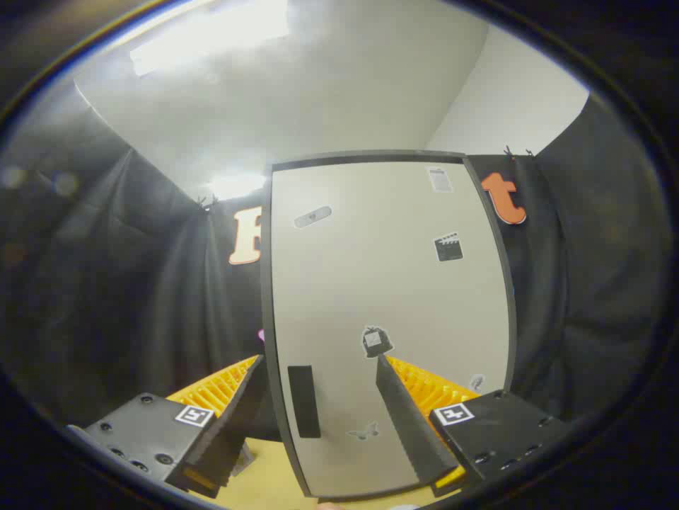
Quick check: how far is the spot at pixel 153,314 from the spot at pixel 279,98 (millimetres)? Digits only.
Answer: 1651
Quick check: how far is the spot at pixel 184,330 from the spot at pixel 368,351 (millimetres)? Digits only.
Answer: 761
Quick check: how far is the spot at pixel 148,363 from the spot at pixel 426,134 (millimetres)? Digits only.
Answer: 2614
What depth would a depth sensor at the camera report for the spot at pixel 153,314 (millimetres)? Digits only.
Answer: 552
